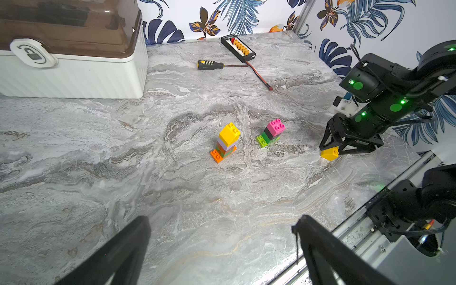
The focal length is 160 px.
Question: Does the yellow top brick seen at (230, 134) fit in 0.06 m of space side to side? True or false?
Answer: true

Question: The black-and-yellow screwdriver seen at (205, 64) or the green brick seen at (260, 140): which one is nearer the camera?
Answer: The green brick is in front.

